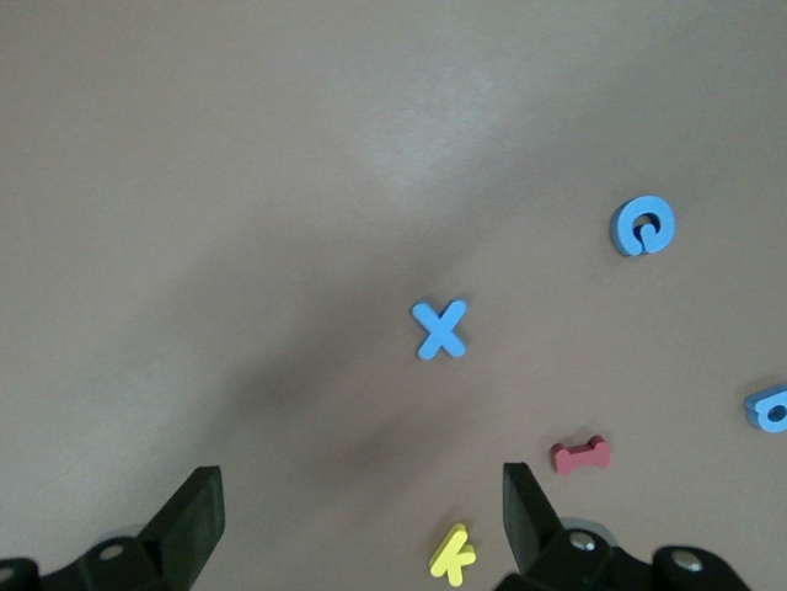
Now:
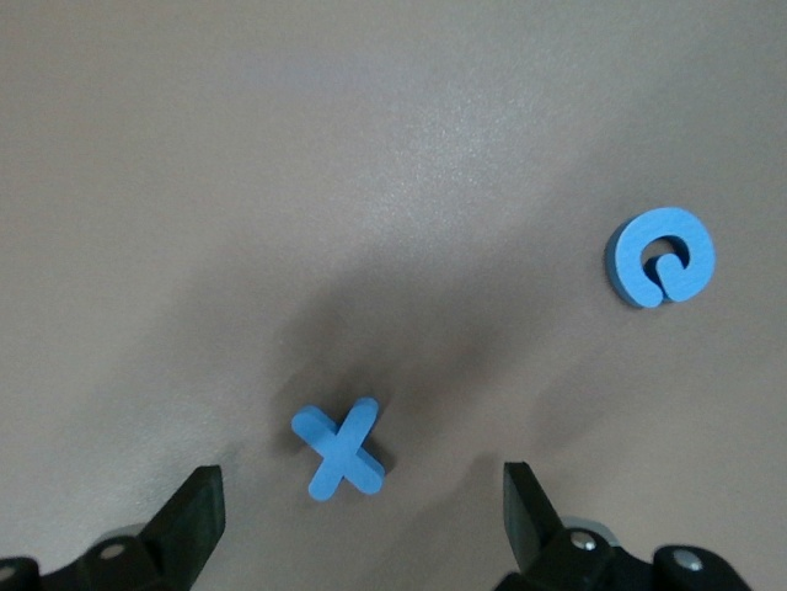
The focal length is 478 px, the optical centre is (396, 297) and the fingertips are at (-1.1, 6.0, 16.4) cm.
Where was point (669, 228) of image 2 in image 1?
[649, 208]
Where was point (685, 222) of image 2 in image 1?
[659, 205]
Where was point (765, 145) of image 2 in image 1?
[711, 162]
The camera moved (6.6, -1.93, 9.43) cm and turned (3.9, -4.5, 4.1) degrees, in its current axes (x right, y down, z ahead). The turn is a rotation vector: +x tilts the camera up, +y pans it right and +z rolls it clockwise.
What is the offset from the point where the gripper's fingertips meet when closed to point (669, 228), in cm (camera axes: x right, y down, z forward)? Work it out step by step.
Same point in image 1: (649, 208)
Lens distortion: small, but the shift is too small to rely on once the turn is undone
Estimated depth: about 15.0 cm
Right of the camera = (x - centre x) * depth / focal length = (669 - 396) * 15.0 / 478 = 8.6 cm
Down from the camera = (y - centre y) * depth / focal length = (228 - 297) * 15.0 / 478 = -2.2 cm
Offset = (right, down, depth) - fingertips = (8.6, -2.2, 15.0) - (-1.1, 6.0, 16.4) = (9.7, -8.2, -1.4) cm
Would the fingertips close on that exact spot? no
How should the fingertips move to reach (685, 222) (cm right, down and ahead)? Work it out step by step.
Same point in image 1: (659, 205)
Lens distortion: small, but the shift is too small to rely on once the turn is undone
Estimated depth: about 15.0 cm
Right of the camera = (x - centre x) * depth / focal length = (685 - 396) * 15.0 / 478 = 9.1 cm
Down from the camera = (y - centre y) * depth / focal length = (222 - 297) * 15.0 / 478 = -2.4 cm
Offset = (right, down, depth) - fingertips = (9.1, -2.4, 15.0) - (-1.1, 6.0, 16.4) = (10.2, -8.4, -1.4) cm
Would the fingertips close on that exact spot? no
